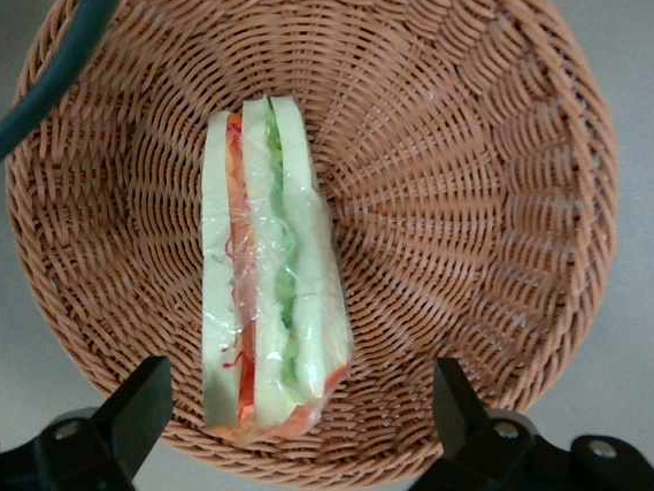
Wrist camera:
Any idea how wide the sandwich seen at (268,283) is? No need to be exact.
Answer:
2 in.
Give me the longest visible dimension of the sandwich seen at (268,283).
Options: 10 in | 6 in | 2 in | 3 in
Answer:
6 in
